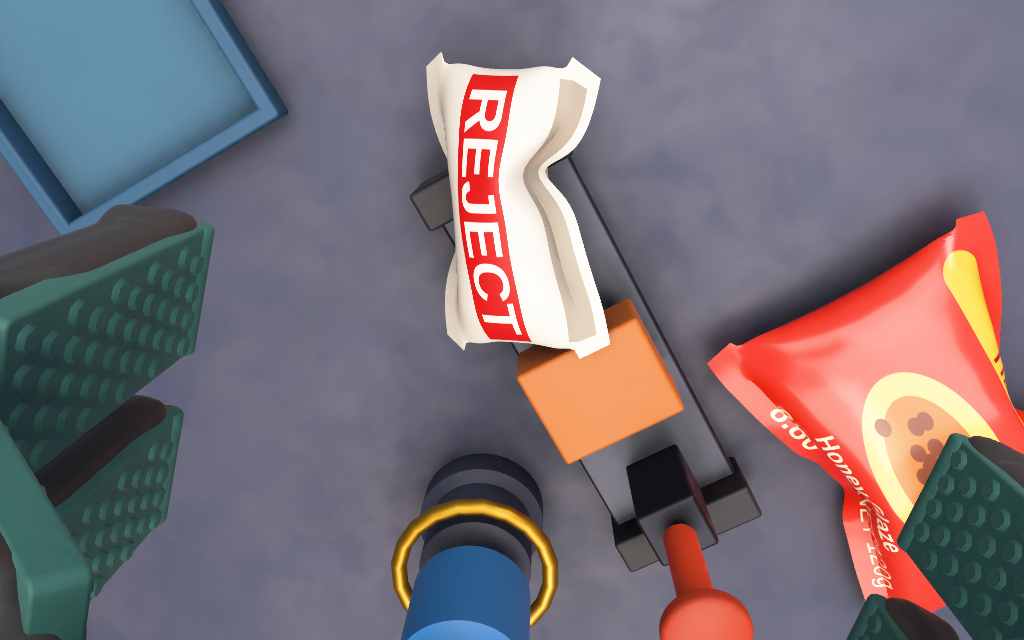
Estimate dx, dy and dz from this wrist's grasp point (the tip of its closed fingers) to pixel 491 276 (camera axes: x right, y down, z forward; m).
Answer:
(-0.014, -0.043, 0.213)

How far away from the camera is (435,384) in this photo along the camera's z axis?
0.438 meters

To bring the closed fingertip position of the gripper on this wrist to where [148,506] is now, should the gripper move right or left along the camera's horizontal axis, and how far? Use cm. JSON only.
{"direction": "left", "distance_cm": 5.9}

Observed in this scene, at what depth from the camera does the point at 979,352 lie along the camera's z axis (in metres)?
0.372

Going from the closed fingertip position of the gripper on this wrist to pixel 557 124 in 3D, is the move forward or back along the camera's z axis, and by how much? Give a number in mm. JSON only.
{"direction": "forward", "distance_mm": 197}

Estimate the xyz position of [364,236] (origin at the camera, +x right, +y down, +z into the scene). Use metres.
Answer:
(-0.075, -0.043, 0.414)

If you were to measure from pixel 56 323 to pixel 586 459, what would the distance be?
0.366 metres

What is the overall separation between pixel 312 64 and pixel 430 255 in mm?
108

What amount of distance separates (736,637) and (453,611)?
0.112m

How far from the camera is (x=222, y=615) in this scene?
0.491 meters

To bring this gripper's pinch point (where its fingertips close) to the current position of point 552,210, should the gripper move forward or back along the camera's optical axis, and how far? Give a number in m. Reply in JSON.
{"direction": "forward", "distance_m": 0.214}

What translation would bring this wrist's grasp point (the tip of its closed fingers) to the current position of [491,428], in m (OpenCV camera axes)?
(-0.016, 0.035, 0.318)

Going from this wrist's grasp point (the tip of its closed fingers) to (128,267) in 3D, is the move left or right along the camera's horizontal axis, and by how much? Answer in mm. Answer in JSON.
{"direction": "left", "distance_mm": 49}

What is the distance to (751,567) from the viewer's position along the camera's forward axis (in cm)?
46.7

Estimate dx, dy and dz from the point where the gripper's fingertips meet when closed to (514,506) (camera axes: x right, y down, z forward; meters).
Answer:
(-0.004, 0.073, 0.296)

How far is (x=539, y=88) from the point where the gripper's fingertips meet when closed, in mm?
224

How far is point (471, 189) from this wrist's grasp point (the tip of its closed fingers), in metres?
0.217

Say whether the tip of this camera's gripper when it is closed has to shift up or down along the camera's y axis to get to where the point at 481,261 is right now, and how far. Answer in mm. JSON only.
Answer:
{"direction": "up", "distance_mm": 49}

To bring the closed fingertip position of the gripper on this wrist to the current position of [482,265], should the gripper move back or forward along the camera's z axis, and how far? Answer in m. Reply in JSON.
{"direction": "forward", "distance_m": 0.212}

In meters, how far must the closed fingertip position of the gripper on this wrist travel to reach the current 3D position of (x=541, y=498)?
0.335
